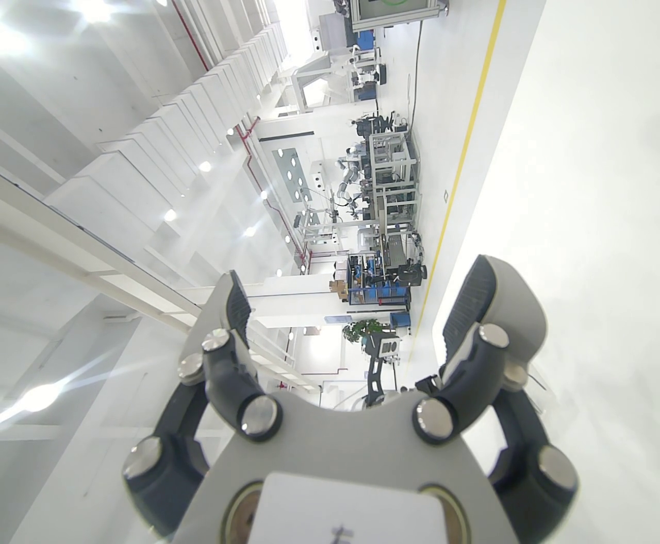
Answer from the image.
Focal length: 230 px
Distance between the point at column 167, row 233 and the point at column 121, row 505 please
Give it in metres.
4.55m
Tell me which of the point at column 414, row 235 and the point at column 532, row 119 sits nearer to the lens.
The point at column 532, row 119
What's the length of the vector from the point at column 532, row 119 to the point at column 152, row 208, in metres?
4.55m
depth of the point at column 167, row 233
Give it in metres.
4.08m
